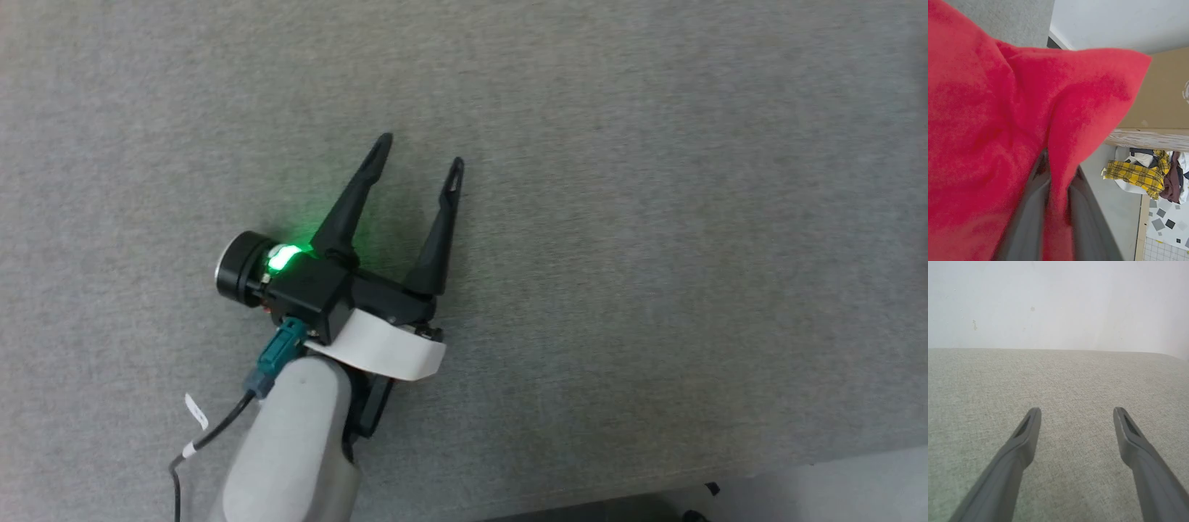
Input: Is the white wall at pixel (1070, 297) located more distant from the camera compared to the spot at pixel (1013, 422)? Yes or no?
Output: yes
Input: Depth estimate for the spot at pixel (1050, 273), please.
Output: approx. 41.2 cm
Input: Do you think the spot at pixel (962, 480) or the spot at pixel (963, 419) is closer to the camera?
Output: the spot at pixel (962, 480)
